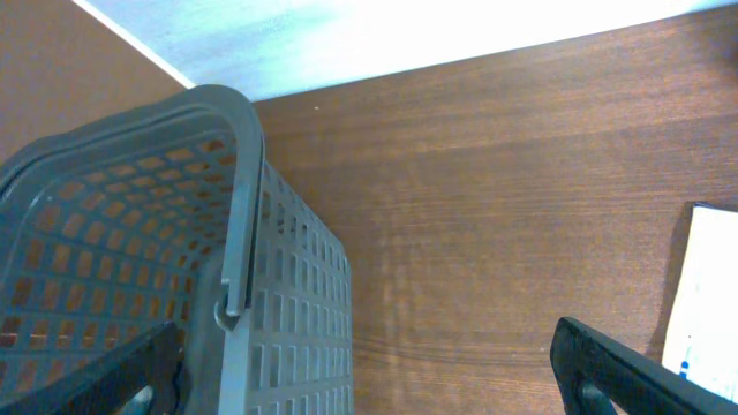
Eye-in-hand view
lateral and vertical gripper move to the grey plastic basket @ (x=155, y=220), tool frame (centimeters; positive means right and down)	(-25.2, 13.2)
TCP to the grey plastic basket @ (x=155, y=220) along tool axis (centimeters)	31.2
